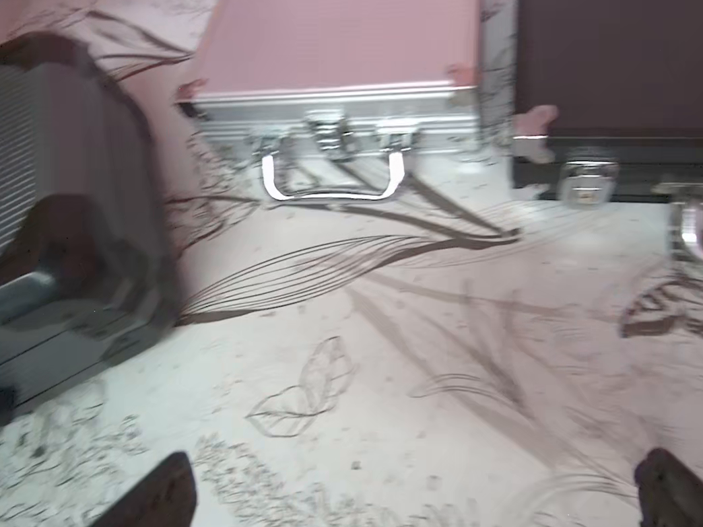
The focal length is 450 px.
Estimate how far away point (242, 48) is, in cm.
33.2
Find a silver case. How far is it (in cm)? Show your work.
Location: (343, 30)
Endpoints: (205, 34), (478, 20)
Span in the image = √((478 − 205)² + (34 − 20)²) = 273 px
Physical span ≈ 20.7 cm
Distance from the camera = focal length × physical span / span in the image = 450 × 20.7 / 273 = 34.1 cm
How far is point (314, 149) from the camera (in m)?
0.34
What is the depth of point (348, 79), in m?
0.30
